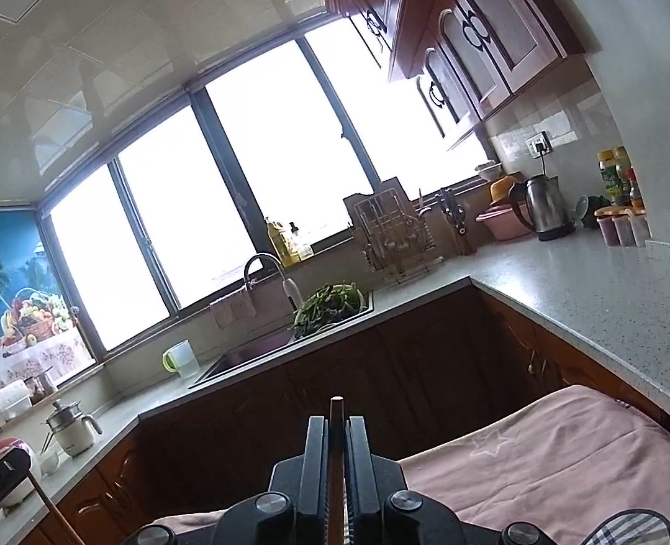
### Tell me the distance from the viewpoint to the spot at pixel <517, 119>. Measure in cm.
142.7 centimetres

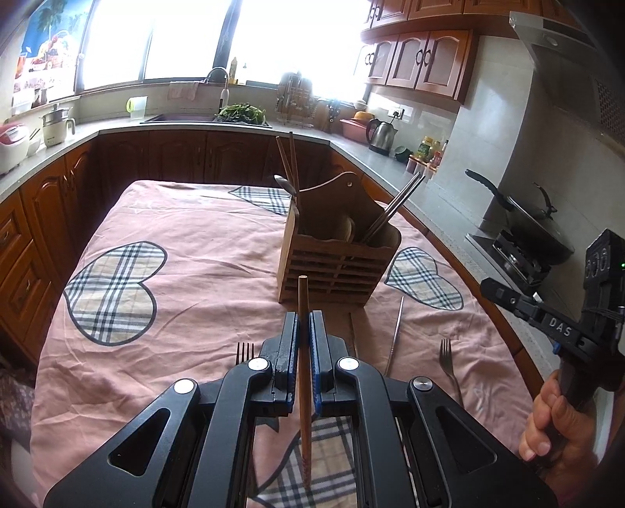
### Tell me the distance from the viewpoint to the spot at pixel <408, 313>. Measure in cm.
38.0 centimetres

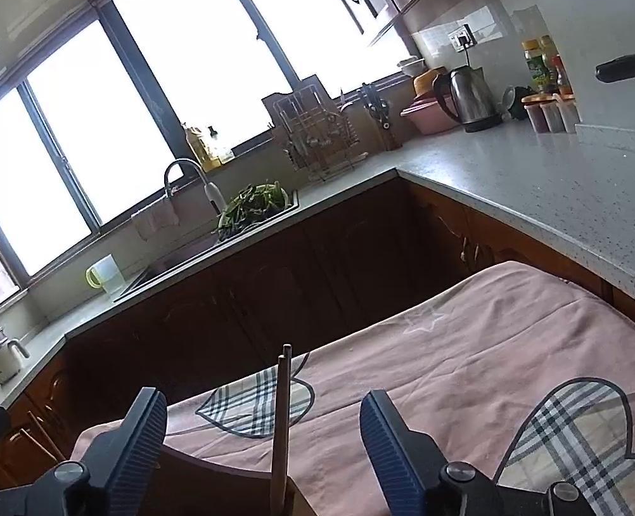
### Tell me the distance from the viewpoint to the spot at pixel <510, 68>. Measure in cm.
110.5 centimetres

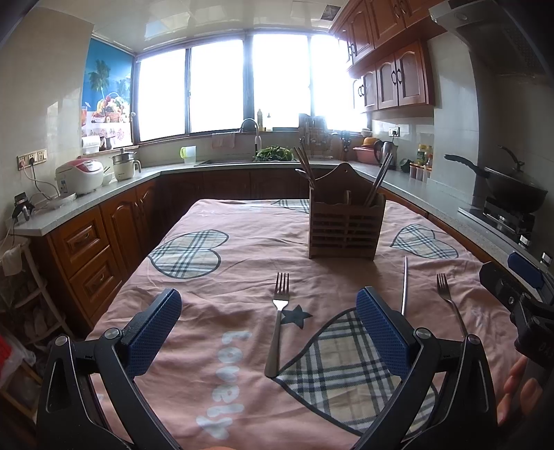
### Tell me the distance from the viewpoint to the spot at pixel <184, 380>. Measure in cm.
17.8 centimetres

